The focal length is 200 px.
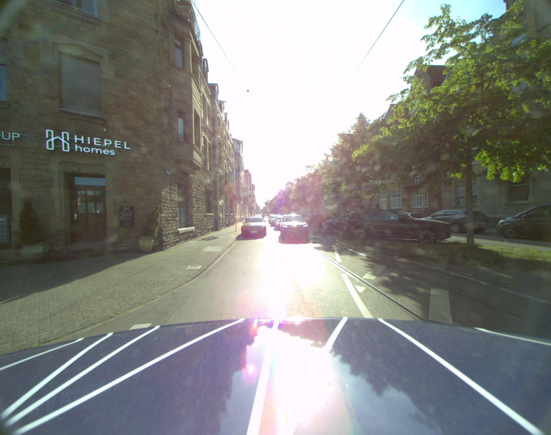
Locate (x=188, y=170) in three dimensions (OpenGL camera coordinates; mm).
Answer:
(-4548, 2423, -10459)

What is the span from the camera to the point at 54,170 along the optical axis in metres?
6.79

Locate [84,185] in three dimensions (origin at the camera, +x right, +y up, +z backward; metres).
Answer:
(-11.39, 1.92, -12.10)

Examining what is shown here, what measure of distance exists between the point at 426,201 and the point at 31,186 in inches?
1109

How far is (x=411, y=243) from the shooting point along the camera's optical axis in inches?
386

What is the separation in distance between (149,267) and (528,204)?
22096mm

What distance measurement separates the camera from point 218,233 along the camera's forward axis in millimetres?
17139

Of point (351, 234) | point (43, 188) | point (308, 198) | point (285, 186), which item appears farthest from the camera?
point (285, 186)

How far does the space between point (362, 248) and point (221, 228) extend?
14149mm

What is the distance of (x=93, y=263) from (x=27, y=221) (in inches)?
81.8

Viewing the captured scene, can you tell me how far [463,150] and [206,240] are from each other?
12367 millimetres

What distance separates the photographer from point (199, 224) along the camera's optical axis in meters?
13.5

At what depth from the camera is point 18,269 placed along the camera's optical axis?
20.8ft

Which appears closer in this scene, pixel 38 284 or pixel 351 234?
pixel 38 284

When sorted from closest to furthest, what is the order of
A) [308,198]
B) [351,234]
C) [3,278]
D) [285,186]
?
[3,278] → [351,234] → [308,198] → [285,186]

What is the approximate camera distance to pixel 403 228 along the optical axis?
9.21m

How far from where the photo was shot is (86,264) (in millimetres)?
6837

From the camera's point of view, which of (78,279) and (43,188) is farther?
(43,188)

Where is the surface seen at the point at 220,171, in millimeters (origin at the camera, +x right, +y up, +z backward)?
(-5452, 4531, -19783)

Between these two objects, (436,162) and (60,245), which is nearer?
(436,162)

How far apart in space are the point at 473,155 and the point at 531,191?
1255 centimetres

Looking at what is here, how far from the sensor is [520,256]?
19.9 ft

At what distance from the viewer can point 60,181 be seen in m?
6.98
